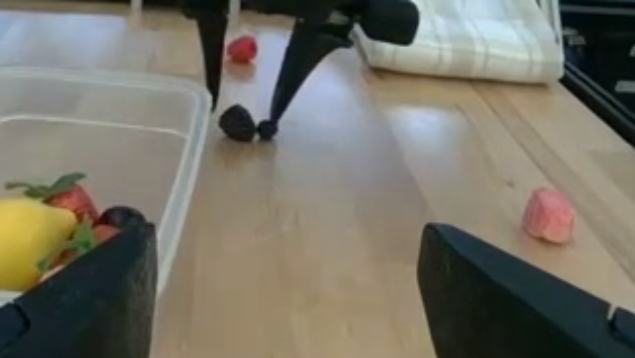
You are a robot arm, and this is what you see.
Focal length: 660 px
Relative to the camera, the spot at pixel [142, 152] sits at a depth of 420 millimeters.
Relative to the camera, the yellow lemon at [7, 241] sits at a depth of 271 millimeters.
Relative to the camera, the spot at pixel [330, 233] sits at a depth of 373 millimeters.
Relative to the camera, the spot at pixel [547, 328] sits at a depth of 75 millimeters.
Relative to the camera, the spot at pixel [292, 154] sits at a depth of 445 millimeters.
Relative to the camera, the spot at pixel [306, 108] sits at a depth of 511 millimeters.
